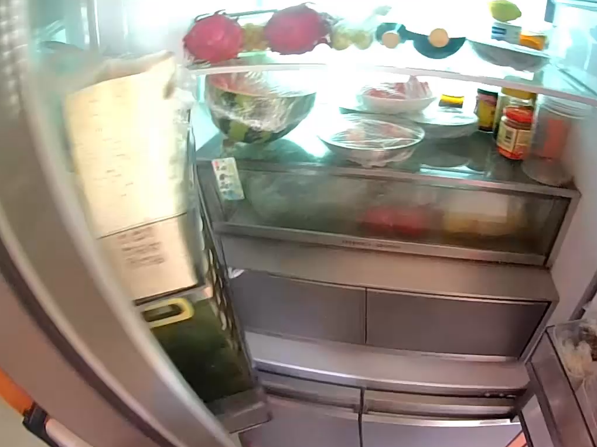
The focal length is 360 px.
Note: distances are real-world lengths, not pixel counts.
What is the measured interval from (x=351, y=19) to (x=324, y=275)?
0.505 meters

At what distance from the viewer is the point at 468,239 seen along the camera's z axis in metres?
0.666

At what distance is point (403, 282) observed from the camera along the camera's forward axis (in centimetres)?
67.3

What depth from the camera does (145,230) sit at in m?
0.233

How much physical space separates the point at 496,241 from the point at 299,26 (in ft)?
1.871

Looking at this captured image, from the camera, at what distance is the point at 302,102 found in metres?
0.590

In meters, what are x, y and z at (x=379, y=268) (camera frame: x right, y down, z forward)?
(0.156, 0.088, 0.684)

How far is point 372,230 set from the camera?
26.79 inches

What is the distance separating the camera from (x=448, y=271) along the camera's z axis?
2.107 feet

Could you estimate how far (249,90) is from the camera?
57.3 cm

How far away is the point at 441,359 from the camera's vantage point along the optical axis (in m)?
0.751

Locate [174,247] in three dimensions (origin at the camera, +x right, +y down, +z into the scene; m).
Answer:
(-0.090, 0.016, 0.249)

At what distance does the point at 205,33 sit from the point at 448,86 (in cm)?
61.1

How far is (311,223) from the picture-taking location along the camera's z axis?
2.360 feet

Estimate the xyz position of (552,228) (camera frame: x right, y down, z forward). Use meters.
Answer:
(0.462, 0.008, 0.541)
